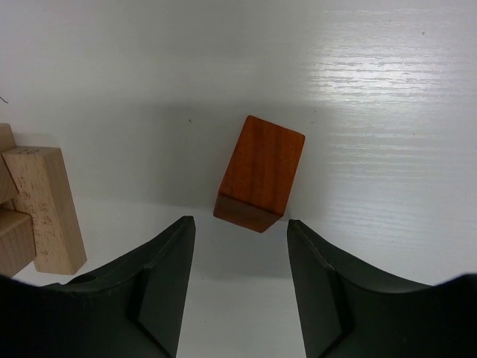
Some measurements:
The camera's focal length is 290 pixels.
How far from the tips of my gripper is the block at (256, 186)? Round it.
around 3 centimeters
